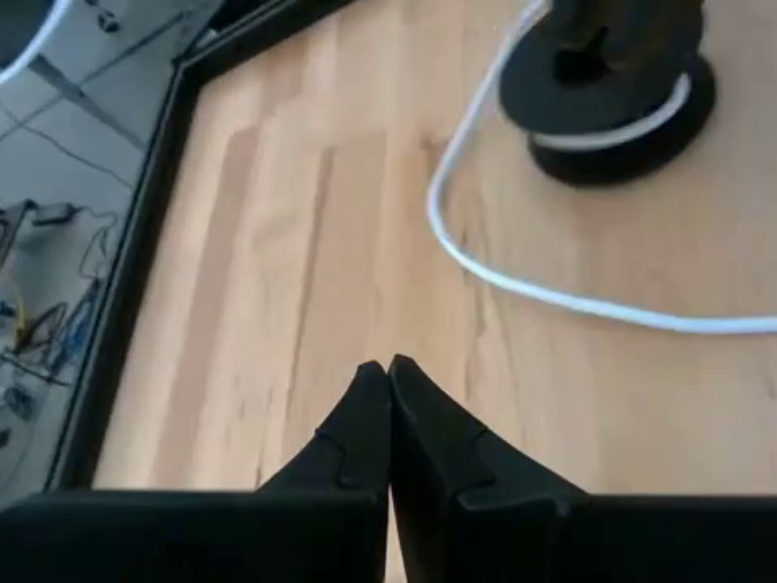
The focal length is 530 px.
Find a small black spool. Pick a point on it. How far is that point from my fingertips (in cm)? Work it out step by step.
Where the fingertips would meet: pixel (391, 388), depth: about 11.0 cm
Small black spool: pixel (567, 97), depth: about 18.1 cm
Forward = object depth - fingertip depth = 18.1 - 11.0 = 7.1 cm
Right of the fingertips: about 6.8 cm
Down from the fingertips: about -8.8 cm
Distance = sqrt(forward^2 + right^2 + down^2) = sqrt(7.1^2 + 6.8^2 + (-8.8)^2) = 13.2 cm
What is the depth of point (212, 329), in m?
0.295
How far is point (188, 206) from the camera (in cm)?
36.4
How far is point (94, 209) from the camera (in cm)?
223.6
